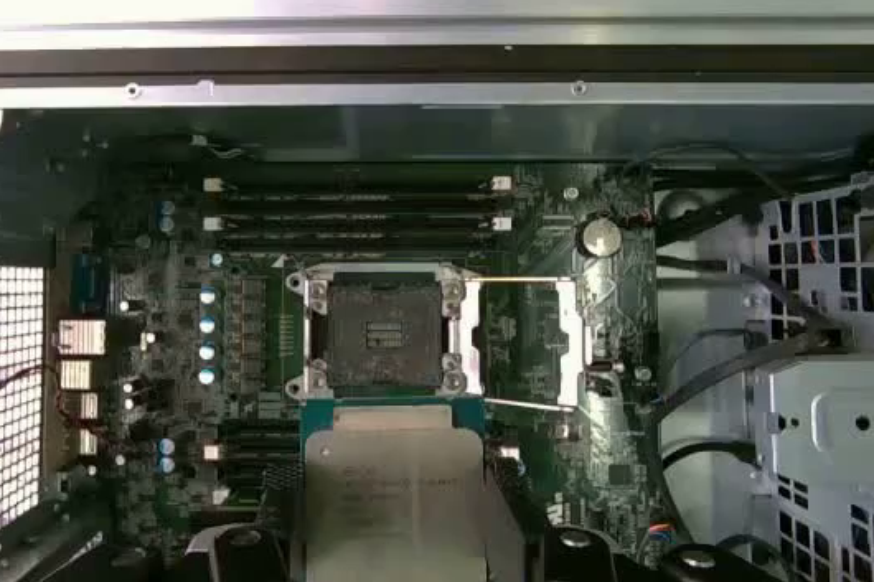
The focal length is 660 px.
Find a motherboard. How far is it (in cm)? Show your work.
Position in the image: (200, 261)
Edges: (89, 356), (655, 356)
Size in the image = 655 - 89 = 566 px
True size ~ 28.7 cm
Distance = focal length * true size / size in the image = 660 * 28.7 / 566 = 33.5 cm
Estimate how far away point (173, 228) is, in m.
0.348
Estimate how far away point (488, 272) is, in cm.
34.4
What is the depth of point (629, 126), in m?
0.276
